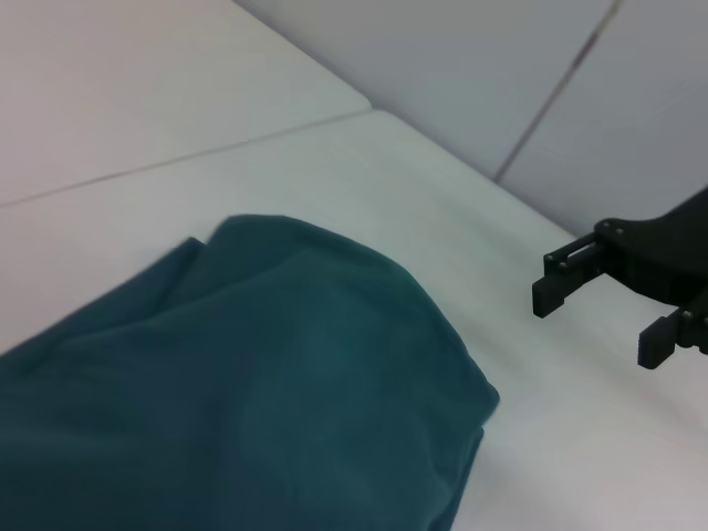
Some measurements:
**Question:** Locate the shirt and estimate the distance from the camera (cm). Not visible? Then just say 'skip'.
**Answer:** (233, 399), 37.9 cm

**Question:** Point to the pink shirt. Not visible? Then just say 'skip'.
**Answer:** skip

